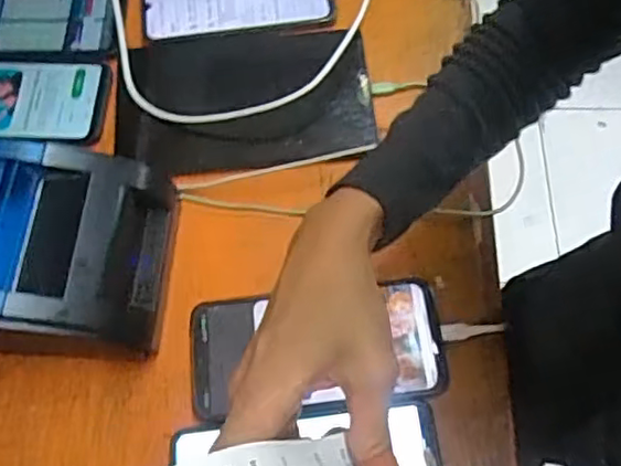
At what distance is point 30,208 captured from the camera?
44.7 centimetres

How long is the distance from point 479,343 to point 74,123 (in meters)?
0.36

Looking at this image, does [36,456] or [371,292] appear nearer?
[371,292]

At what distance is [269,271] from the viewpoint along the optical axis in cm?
50.5

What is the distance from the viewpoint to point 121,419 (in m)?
0.48

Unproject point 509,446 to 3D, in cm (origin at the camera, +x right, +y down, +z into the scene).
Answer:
(13.2, 13.9, 46.5)

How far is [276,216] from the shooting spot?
52.4 centimetres

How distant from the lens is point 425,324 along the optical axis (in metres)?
0.48

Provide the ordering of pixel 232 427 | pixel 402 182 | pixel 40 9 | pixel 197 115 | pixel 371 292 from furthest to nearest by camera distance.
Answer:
pixel 40 9
pixel 197 115
pixel 402 182
pixel 371 292
pixel 232 427

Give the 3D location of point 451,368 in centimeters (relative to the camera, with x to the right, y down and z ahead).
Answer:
(9.7, 9.1, 47.7)

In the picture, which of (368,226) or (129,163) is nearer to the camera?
(368,226)

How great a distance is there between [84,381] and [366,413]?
259 mm

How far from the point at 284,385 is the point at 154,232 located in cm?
22.2

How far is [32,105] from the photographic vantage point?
561 mm

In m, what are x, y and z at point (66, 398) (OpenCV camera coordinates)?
(-0.167, 0.111, 0.487)

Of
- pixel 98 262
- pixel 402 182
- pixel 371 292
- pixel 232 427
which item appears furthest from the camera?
pixel 98 262

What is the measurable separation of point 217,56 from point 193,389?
0.28 m

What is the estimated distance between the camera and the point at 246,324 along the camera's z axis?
1.593 ft

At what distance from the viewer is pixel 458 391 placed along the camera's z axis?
47.3cm

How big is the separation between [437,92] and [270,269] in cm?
19.6

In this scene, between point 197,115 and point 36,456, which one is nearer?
point 36,456

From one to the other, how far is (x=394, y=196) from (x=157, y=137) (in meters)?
0.27

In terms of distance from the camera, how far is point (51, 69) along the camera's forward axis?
573 millimetres
